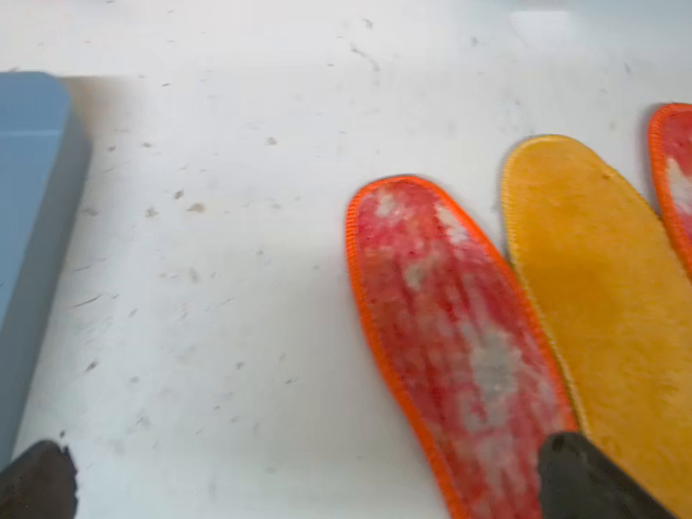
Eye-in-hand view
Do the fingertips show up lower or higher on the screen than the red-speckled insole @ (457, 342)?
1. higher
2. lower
2
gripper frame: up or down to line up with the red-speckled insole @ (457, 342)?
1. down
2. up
1
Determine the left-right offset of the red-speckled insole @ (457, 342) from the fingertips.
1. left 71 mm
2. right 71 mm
2
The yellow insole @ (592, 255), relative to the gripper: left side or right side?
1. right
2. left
1
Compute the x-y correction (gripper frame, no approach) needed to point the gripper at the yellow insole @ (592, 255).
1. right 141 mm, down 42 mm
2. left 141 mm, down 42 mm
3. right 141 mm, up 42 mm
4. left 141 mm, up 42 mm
1
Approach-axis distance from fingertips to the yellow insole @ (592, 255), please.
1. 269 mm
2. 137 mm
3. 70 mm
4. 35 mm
2
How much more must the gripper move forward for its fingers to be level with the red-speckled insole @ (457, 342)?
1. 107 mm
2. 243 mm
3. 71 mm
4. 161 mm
1
